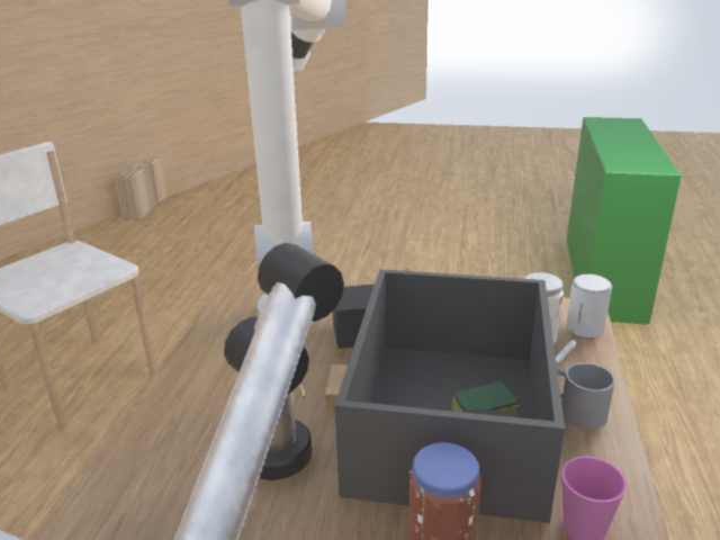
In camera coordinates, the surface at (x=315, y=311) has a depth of ninety-four centimetres.
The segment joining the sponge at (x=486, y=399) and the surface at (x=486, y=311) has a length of nineteen centimetres.
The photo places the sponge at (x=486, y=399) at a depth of one hundred eleven centimetres.
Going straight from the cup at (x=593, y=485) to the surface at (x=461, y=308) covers forty-one centimetres.
